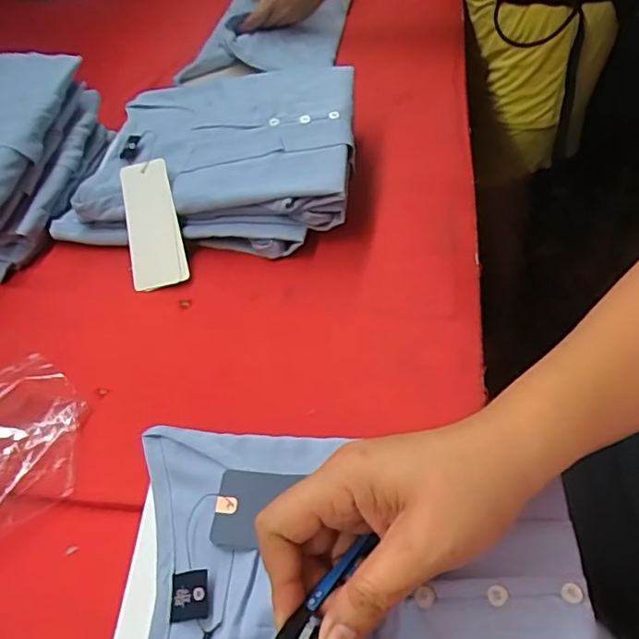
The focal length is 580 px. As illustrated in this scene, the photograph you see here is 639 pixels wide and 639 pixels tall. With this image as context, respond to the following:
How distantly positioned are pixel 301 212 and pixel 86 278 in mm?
209

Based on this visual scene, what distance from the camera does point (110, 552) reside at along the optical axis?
0.37 m

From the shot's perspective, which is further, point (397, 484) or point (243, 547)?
point (243, 547)

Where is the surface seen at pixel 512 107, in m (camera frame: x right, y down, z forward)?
(0.341, -0.375, 1.021)

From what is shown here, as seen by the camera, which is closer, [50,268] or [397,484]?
[397,484]

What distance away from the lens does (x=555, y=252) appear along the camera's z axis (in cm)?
175.4

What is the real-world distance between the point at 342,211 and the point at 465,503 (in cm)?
32.9

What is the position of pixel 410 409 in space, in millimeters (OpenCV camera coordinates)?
(68, 67, 432)

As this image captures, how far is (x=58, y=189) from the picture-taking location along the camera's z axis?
564mm

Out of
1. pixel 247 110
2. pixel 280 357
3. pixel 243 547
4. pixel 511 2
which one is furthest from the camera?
pixel 511 2

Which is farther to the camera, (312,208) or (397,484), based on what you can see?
(312,208)

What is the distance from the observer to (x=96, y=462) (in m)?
0.41

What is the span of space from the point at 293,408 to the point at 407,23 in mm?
745

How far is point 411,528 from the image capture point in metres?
0.26

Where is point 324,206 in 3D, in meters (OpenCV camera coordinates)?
(0.005, -0.102, 0.522)

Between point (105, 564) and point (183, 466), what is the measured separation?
8.0cm

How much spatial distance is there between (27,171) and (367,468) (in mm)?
443

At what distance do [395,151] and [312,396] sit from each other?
1.090ft

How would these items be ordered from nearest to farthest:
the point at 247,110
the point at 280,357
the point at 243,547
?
the point at 243,547 → the point at 280,357 → the point at 247,110

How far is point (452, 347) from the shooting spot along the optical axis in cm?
47.1

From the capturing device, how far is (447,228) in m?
0.57

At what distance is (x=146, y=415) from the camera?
442 millimetres

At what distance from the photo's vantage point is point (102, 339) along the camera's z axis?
0.48m
